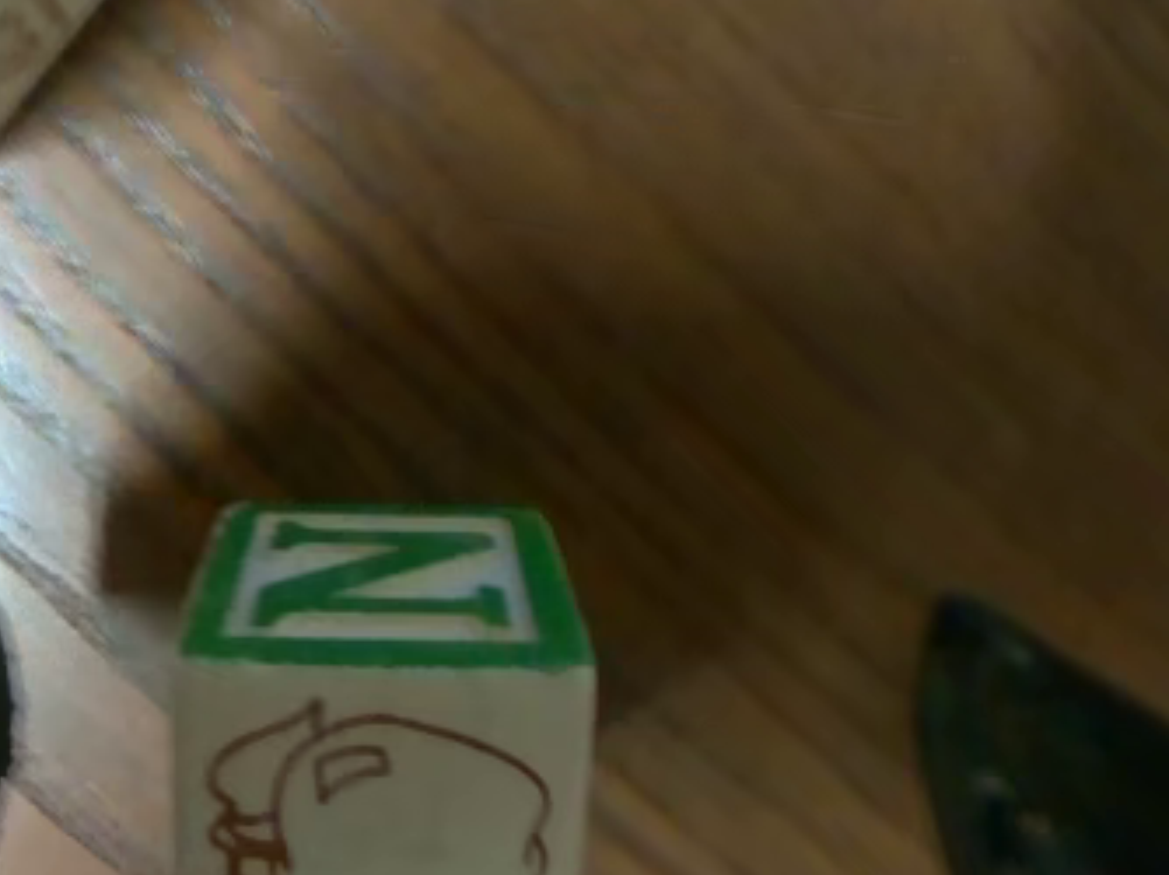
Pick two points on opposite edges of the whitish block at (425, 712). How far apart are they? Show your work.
Physical span: about 2.7 cm
Endpoints: (180, 712), (593, 712)
Apparent span = 593 - 180 = 413 px
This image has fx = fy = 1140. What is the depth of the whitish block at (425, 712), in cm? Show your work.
Depth = focal length * physical span / apparent span = 1140 * 2.7 / 413 = 7.5 cm
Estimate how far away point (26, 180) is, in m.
0.100
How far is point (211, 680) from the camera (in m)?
0.075
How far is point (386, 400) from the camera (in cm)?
10.5
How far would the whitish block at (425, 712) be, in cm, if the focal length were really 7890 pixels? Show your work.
Depth = focal length * physical span / apparent span = 7890 * 2.7 / 413 = 51.6 cm
